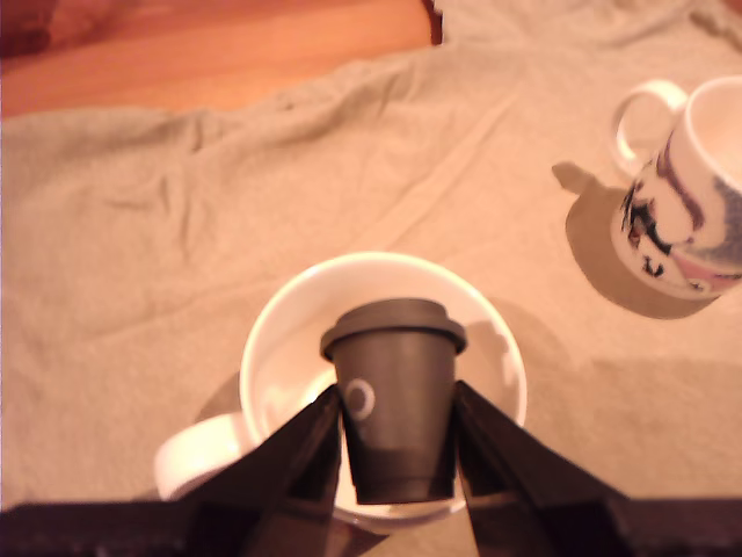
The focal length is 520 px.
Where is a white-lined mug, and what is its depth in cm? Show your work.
Pixel: (676, 226)
Edges: (675, 85), (675, 295)
Span in the image = 295 - 85 = 210 px
Physical span ≈ 10.1 cm
Depth = focal length * physical span / span in the image = 520 * 10.1 / 210 = 25.0 cm
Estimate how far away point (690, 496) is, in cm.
21.7
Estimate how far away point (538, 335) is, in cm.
24.9
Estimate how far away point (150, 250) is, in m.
0.248
